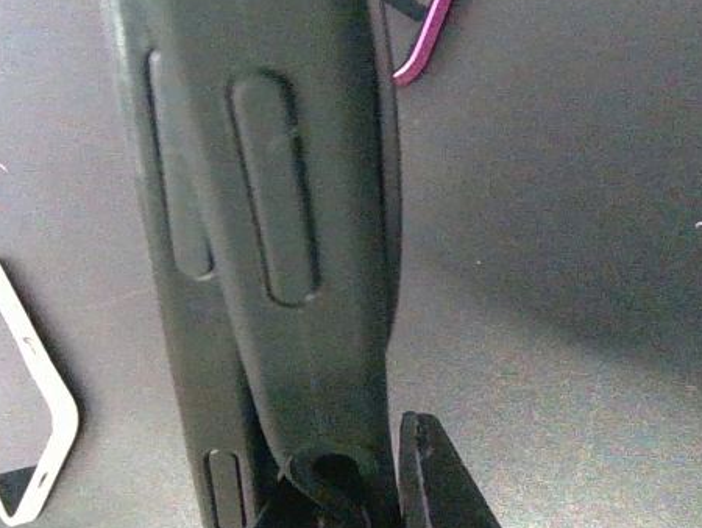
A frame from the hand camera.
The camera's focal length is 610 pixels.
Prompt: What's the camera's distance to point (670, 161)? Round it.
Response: 15 centimeters

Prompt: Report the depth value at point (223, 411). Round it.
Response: 7 centimeters

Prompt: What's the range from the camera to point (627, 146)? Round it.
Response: 16 centimeters

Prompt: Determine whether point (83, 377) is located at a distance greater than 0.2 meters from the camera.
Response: yes

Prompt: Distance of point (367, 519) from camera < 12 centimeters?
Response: yes

